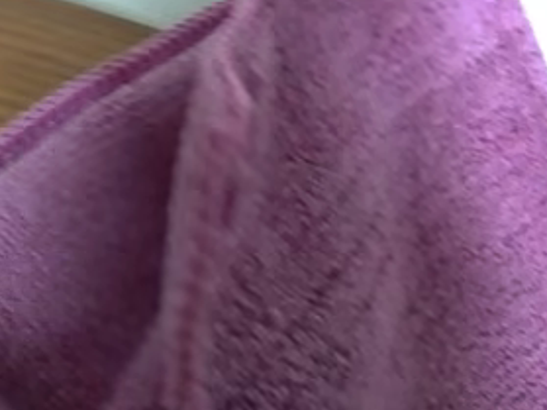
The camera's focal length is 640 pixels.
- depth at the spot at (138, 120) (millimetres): 136
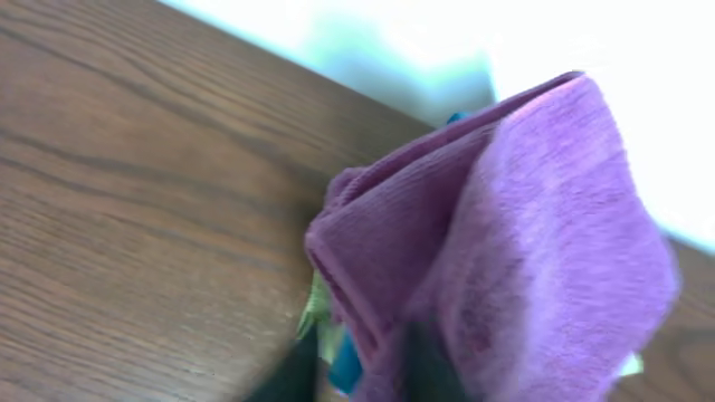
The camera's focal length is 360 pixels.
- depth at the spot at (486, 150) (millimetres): 134
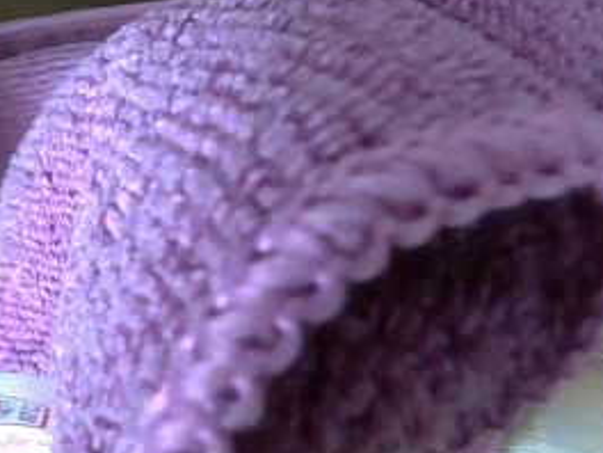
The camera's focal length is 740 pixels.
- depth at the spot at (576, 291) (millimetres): 89
